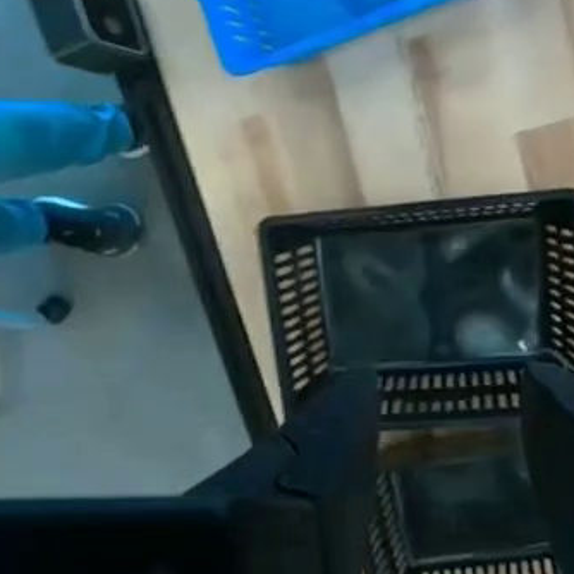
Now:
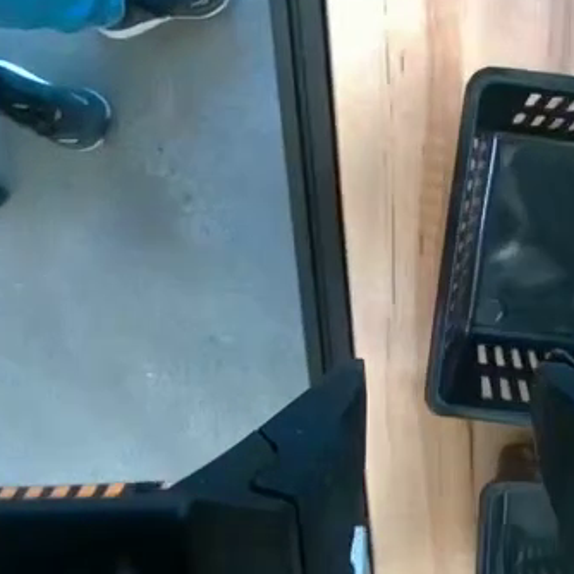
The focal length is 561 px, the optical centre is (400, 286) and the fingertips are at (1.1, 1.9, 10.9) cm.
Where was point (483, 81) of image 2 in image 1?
[266, 225]
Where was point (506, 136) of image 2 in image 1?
[322, 235]
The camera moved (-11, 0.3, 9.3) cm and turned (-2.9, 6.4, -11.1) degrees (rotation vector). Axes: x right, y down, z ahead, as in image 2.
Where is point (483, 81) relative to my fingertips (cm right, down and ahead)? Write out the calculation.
Same point in image 1: (266, 225)
Lens distortion: small
With the camera's turn undone = (266, 225) rotated by (2.9, -6.4, 11.1) degrees = (215, 162)
Shift in x = 215 − 483 = -268 px
Pixels from centre = 215 − 400 = -185 px
Depth = (focal length × move right − pixels from centre × move ahead) / shift = (561 × (-11) − (-185) × 9.3) / (-268) = (-6171 − (-1720.5)) / (-268) = -4450.5 / (-268) = 16.6 cm
Right of the camera = (x − centre x) × depth / focal length = (483 − 400) × 16.6 / 561 = 2.5 cm
Down from the camera = (y − centre y) × depth / focal length = (81 − 286) × 16.6 / 561 = -6.1 cm
Offset = (right, down, depth) − fingertips = (2.5, -6.1, 16.6) − (1.1, 1.9, 10.9) = (1.4, -8.0, 5.7) cm
If I closed now, would that point be between the fingertips? no
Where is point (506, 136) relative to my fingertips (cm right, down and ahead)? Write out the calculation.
Same point in image 1: (322, 235)
Lens distortion: small
With the camera's turn undone = (322, 235) rotated by (2.9, -6.4, 11.1) degrees = (271, 184)
Shift in x = 271 − 506 = -235 px
Pixels from centre = 271 − 400 = -129 px
Depth = (focal length × move right − pixels from centre × move ahead) / shift = (561 × (-11) − (-129) × 9.3) / (-235) = (-6171 − (-1199.7)) / (-235) = -4971.3 / (-235) = 21.2 cm
Right of the camera = (x − centre x) × depth / focal length = (506 − 400) × 21.2 / 561 = 4.0 cm
Down from the camera = (y − centre y) × depth / focal length = (136 − 286) × 21.2 / 561 = -5.7 cm
Offset = (right, down, depth) − fingertips = (4.0, -5.7, 21.2) − (1.1, 1.9, 10.9) = (2.9, -7.6, 10.3) cm
If I closed now, would that point be between the fingertips? no
